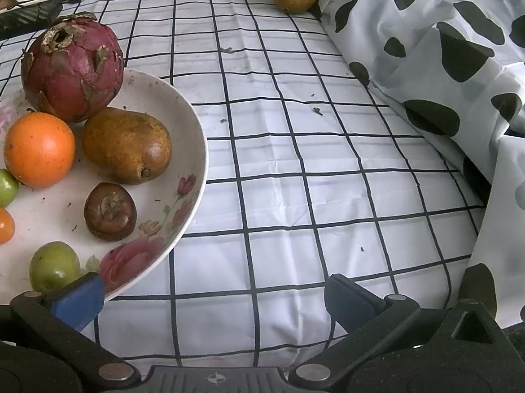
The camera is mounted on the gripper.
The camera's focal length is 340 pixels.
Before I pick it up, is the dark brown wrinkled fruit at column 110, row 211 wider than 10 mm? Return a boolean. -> true
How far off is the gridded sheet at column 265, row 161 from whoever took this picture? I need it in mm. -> The depth is 237 mm.
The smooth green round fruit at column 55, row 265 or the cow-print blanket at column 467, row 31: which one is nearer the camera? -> I'd say the smooth green round fruit.
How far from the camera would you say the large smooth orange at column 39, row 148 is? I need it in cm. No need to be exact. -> Roughly 19 cm.
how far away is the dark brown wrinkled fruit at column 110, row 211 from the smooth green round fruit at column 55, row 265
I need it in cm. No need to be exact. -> ~5 cm
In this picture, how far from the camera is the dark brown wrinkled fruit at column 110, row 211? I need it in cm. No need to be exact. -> About 19 cm.
